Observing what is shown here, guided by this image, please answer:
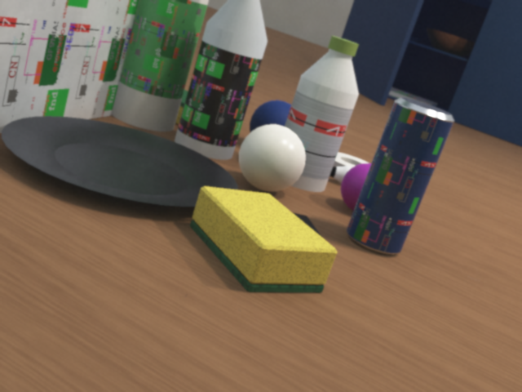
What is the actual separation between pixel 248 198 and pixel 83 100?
10.64 inches

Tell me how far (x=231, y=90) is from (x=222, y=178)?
12.5 cm

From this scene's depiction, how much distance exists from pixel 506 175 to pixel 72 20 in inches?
36.06

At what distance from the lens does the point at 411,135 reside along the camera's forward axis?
1.729ft

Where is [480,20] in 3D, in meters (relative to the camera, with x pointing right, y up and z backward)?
(0.732, 0.583, -2.105)

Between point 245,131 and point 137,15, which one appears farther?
point 245,131

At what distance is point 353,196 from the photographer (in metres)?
0.64

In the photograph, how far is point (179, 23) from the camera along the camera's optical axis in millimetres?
689

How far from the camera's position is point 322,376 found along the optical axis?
1.131 ft

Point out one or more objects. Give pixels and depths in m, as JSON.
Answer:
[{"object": "plate", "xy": [115, 159], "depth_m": 0.573}, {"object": "ball", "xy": [272, 158], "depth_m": 0.599}]

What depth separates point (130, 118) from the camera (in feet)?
2.36

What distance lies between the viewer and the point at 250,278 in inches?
16.16

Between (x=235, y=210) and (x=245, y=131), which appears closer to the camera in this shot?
(x=235, y=210)

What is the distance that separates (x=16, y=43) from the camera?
530 millimetres

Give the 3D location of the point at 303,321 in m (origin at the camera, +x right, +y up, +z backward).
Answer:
(0.026, -0.079, -0.399)

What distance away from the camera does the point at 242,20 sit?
0.65 m

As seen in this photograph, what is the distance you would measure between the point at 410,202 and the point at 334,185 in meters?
0.20

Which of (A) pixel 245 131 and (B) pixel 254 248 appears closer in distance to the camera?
(B) pixel 254 248
